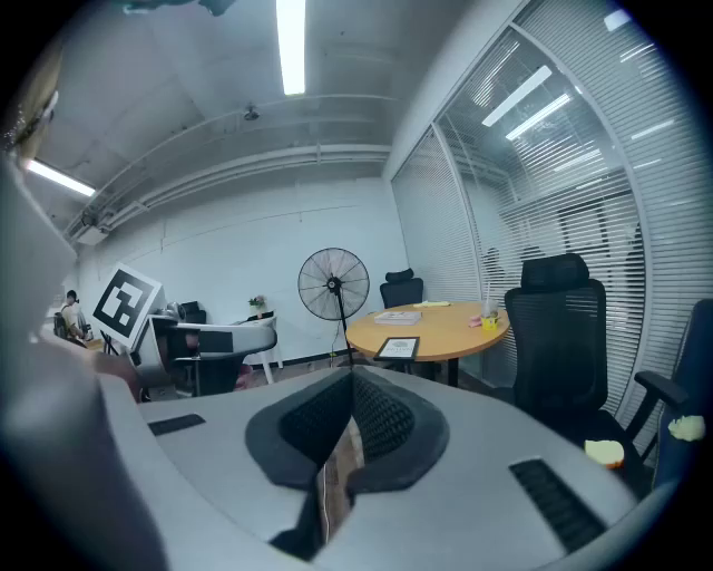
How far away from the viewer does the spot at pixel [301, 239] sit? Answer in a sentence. Relative to the camera, the spot at pixel [301, 239] sits at a depth of 2.25 meters.
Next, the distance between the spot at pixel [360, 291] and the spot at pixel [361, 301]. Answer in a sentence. The distance of the spot at pixel [360, 291] from the spot at pixel [361, 301] is about 0.11 meters.
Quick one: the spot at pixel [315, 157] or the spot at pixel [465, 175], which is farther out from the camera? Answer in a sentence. Checking the spot at pixel [465, 175] against the spot at pixel [315, 157], the farther from the camera turns out to be the spot at pixel [315, 157].
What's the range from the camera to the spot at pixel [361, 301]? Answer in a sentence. In this image, the depth of the spot at pixel [361, 301] is roughly 1.79 meters.
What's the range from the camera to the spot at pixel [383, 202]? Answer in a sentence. The distance between the lens and the spot at pixel [383, 202] is 2.41 meters.
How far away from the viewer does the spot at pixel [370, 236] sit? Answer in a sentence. From the viewpoint of this photo, the spot at pixel [370, 236] is 2.36 meters away.
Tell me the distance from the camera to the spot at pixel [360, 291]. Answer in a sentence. The spot at pixel [360, 291] is at a depth of 1.79 meters.
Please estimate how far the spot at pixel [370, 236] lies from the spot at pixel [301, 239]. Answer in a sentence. As the crow flies, the spot at pixel [370, 236] to the spot at pixel [301, 239] is 0.97 meters.
